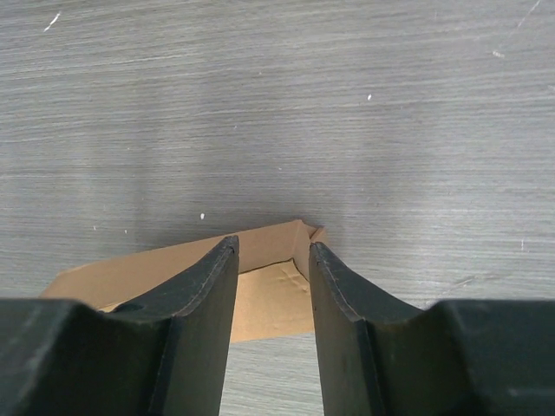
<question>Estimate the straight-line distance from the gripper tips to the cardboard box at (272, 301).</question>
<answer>5.1 cm</answer>
